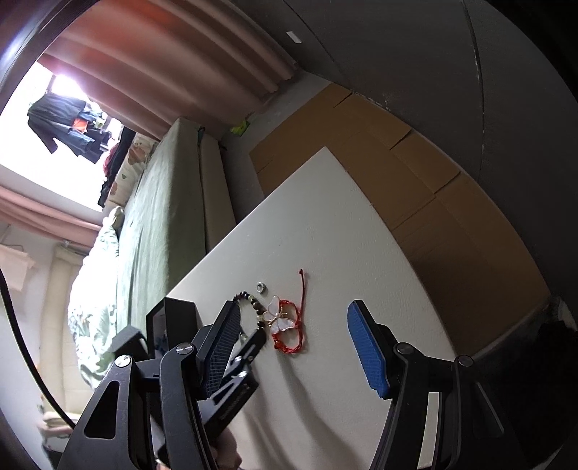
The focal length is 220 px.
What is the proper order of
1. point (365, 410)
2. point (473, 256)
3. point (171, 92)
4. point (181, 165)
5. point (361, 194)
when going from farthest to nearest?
point (171, 92) → point (181, 165) → point (473, 256) → point (361, 194) → point (365, 410)

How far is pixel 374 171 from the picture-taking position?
0.698 m

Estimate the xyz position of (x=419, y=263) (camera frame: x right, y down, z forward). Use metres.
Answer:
(0.343, 0.041, 0.533)

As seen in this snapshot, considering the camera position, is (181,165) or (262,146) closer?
(181,165)

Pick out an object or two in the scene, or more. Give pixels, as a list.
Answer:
- ring (261, 286)
- red bracelet (289, 325)

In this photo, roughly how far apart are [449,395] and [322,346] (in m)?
0.149

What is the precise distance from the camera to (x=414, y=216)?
575 millimetres

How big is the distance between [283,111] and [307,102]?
0.584 feet

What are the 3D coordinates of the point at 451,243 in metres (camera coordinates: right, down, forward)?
(0.429, -0.015, 0.488)

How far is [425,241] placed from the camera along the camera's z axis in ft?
1.762

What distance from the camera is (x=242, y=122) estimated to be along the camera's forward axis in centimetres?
138.2

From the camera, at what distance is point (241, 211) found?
1.100 meters

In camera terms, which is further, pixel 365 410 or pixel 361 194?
pixel 361 194

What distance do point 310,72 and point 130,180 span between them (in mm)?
1627

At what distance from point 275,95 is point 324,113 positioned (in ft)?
2.049

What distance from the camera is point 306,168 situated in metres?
0.270

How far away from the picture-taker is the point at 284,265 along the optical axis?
251 mm

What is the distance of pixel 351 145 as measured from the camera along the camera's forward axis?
795mm
